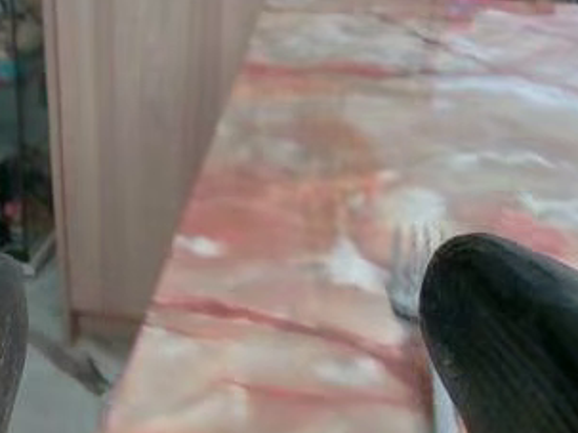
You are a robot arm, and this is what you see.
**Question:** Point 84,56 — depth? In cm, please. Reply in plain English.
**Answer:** Roughly 118.2 cm from the viewpoint.

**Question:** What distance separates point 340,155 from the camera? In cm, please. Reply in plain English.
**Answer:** 46.4 cm from the camera.

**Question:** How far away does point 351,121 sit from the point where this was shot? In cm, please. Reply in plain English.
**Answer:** Approximately 52.4 cm.

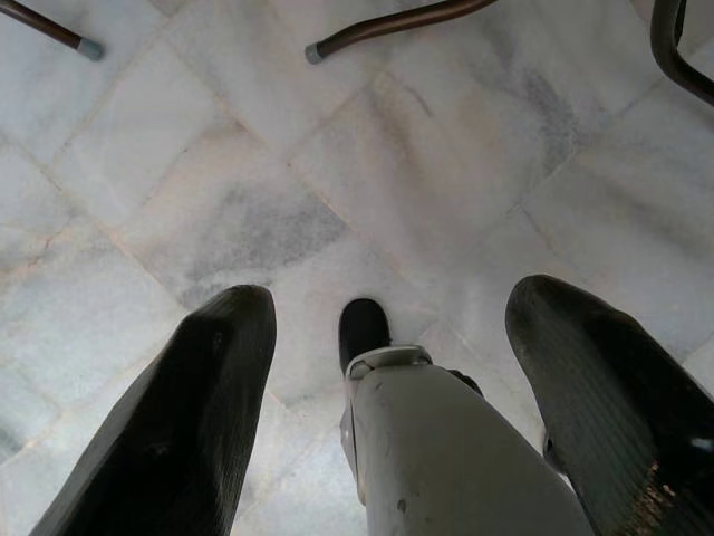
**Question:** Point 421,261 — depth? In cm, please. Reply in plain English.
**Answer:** Roughly 65.6 cm from the viewpoint.

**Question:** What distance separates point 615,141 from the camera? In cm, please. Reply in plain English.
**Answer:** 66.1 cm from the camera.

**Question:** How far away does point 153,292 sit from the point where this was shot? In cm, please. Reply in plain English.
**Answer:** Approximately 65.8 cm.

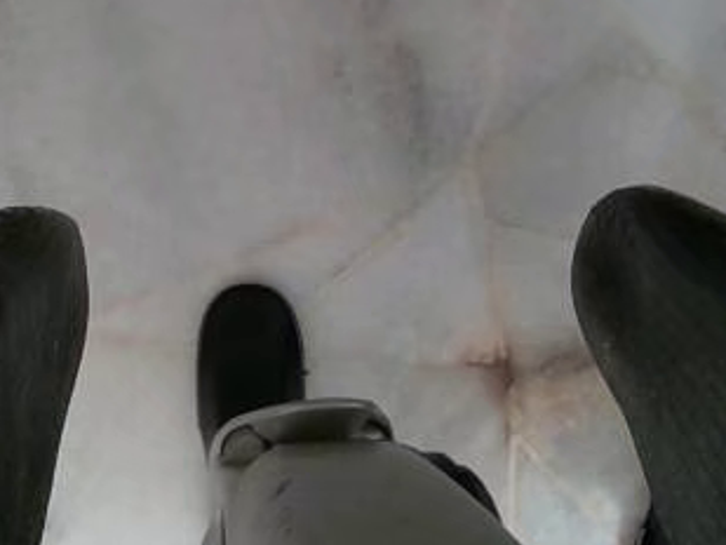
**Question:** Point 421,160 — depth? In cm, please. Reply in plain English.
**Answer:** Roughly 65.9 cm from the viewpoint.

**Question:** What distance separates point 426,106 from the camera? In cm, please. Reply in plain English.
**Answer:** 65.8 cm from the camera.

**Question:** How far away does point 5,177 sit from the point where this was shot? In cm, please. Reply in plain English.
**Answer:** Approximately 62.9 cm.

